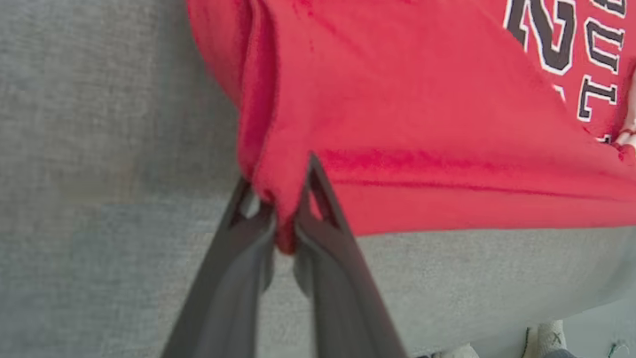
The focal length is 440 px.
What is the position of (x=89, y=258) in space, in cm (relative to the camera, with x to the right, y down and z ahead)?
(-6.3, 2.2, 11.5)

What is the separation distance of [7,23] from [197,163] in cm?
6.0

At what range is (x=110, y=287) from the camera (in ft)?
0.399

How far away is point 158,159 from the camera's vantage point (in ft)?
0.391

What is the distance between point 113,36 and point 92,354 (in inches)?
3.56

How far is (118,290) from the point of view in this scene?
0.405ft

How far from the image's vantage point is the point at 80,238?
0.112 m

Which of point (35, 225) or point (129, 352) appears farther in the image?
point (129, 352)

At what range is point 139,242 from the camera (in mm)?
123

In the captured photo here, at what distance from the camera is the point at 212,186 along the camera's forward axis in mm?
133

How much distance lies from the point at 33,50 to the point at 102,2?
0.067ft

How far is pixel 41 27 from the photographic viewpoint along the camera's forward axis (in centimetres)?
9.2

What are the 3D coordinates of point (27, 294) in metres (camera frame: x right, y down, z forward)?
(-0.076, 0.031, 0.108)

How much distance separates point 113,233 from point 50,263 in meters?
0.017

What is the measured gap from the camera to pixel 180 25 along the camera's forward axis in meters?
0.114

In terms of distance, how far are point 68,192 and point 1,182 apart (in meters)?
0.016

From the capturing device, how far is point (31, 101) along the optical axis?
0.313 feet

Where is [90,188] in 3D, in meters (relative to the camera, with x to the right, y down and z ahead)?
(-0.060, 0.003, 0.110)

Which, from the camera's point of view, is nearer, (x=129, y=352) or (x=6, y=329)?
(x=6, y=329)

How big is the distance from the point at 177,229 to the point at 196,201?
0.010 m
